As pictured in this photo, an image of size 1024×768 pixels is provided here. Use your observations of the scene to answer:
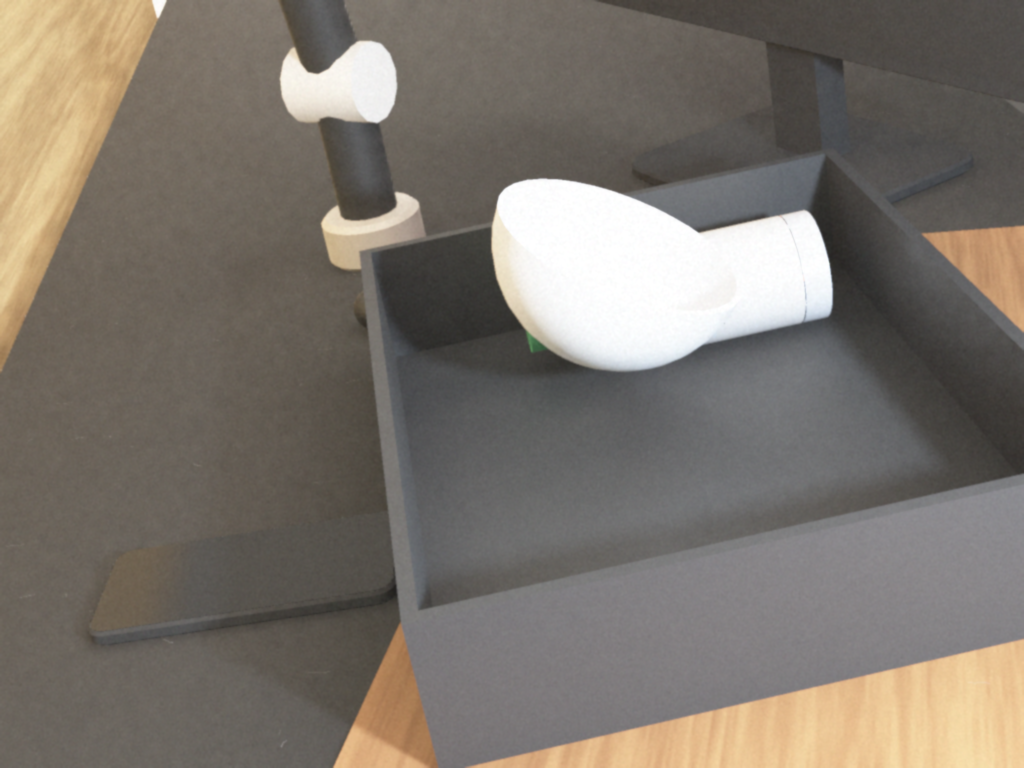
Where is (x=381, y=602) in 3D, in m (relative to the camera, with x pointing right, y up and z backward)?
(-0.063, -0.105, -0.749)

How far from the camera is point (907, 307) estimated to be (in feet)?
2.825

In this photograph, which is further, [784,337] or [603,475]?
[784,337]

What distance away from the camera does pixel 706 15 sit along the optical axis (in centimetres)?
117.6

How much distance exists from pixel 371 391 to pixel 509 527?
0.671 ft

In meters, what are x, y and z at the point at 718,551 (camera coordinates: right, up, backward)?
(0.080, -0.065, -0.606)

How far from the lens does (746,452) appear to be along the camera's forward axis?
80.6 cm

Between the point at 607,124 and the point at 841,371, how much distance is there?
519 mm

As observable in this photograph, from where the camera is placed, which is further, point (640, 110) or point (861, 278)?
point (640, 110)

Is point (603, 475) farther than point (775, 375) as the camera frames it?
No

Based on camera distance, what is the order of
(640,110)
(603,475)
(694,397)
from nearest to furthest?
(603,475)
(694,397)
(640,110)

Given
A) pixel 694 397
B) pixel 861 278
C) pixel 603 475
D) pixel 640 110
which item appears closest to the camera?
pixel 603 475

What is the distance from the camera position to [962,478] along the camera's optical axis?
2.457ft

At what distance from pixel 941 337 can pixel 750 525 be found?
6.24 inches

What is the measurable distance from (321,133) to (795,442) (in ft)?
1.515

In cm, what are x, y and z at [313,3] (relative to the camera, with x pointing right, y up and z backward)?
(-13.3, 25.5, -104.3)

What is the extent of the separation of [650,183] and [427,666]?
0.642 metres

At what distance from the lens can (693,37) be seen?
150.9cm

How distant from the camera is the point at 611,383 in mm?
899

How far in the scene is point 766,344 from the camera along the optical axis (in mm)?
908

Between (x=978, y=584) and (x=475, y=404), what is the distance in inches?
14.00

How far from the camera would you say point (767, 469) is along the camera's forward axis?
78.7 centimetres

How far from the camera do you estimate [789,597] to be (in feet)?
2.027
